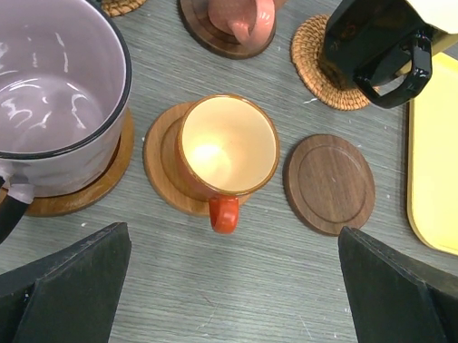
I wonder which is closer to the gripper fingertips, the dark wooden coaster seen at (169, 185) or the brown coaster seen at (327, 179).
(A) the dark wooden coaster
(B) the brown coaster
(A)
Looking at the image, how far left or right of the fingertips is the woven coaster seen at (306, 44)?
(A) 2.5 in to the right
(B) 2.5 in to the left
(A)
Estimate how far from the lens the purple mug seen at (40, 65) is.
(A) 4.7 in
(B) 8.0 in
(B)
Is the purple mug seen at (40, 65) to the gripper's left or to its right?
(A) right
(B) left
(B)
